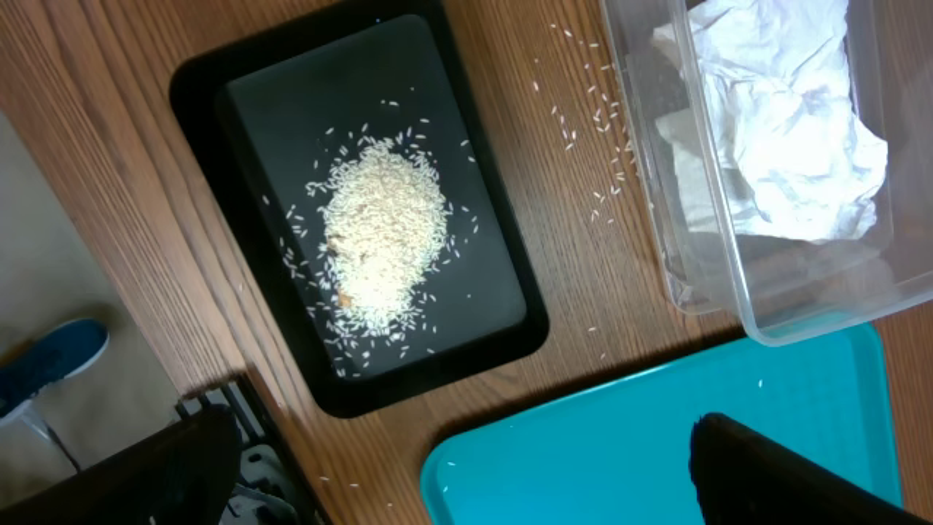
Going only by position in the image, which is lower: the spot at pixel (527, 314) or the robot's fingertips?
the robot's fingertips
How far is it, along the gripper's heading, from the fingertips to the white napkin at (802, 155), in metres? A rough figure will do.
0.26
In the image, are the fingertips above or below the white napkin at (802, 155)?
below
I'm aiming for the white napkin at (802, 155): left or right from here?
right
